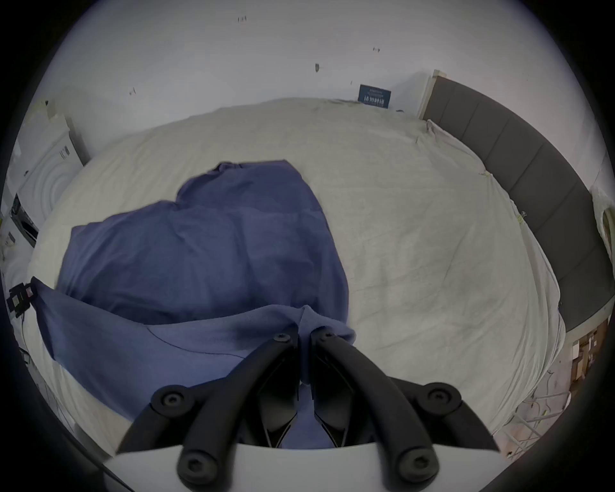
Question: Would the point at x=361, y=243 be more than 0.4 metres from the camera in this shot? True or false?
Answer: False.

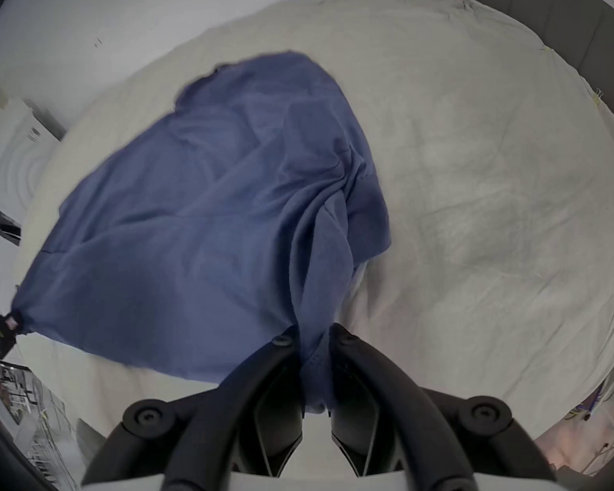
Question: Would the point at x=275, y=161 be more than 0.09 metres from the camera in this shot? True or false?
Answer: True.

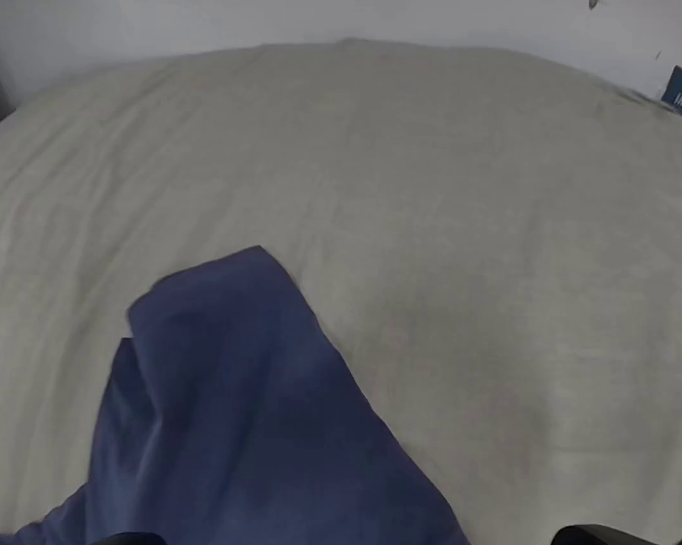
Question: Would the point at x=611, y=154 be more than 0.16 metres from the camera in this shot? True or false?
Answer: True.

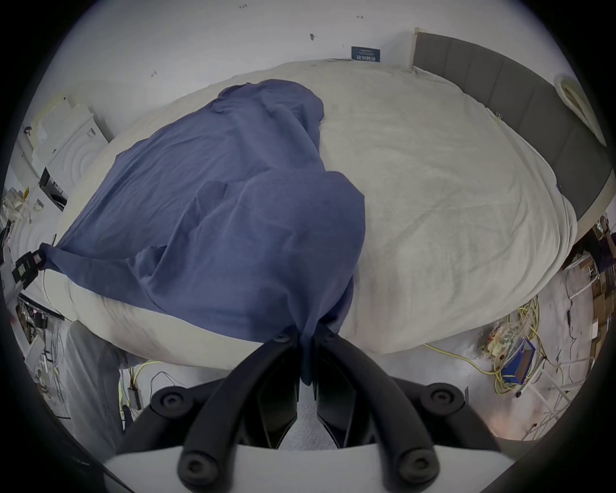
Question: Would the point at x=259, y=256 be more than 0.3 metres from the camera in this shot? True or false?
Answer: False.

